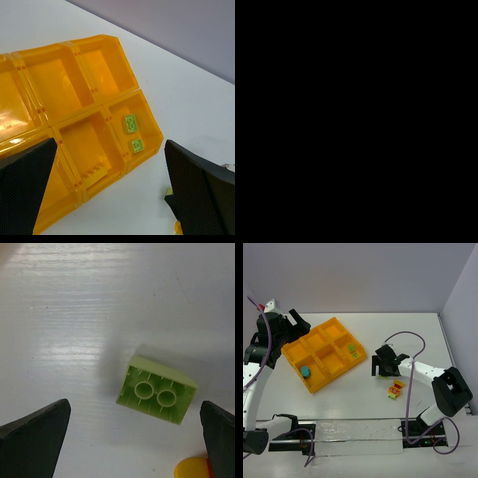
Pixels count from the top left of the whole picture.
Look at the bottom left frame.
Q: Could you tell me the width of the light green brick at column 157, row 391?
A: 0.047 m
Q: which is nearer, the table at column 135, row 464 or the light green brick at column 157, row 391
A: the light green brick
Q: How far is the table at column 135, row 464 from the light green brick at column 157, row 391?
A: 0.085 m
